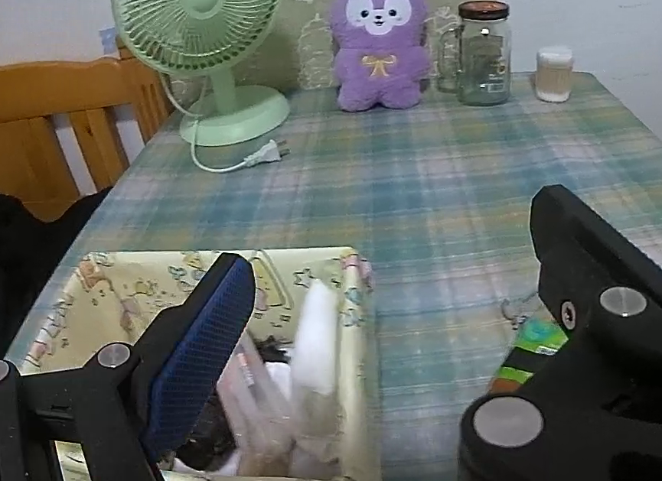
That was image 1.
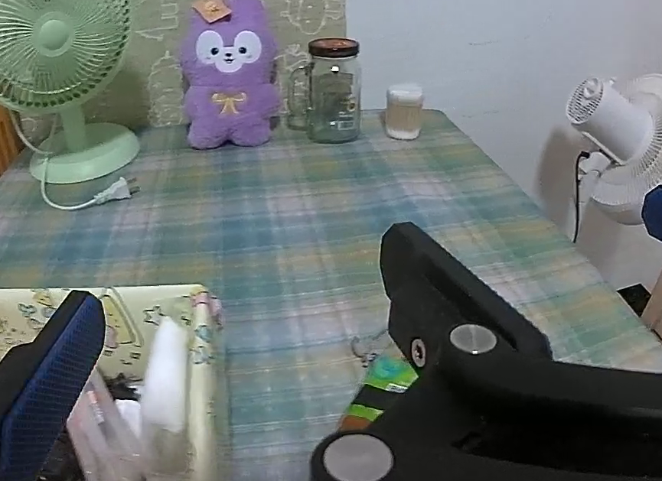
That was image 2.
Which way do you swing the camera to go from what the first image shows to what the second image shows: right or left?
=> right
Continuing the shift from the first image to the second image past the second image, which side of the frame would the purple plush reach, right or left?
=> left
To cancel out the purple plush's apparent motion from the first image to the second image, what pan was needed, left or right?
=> left
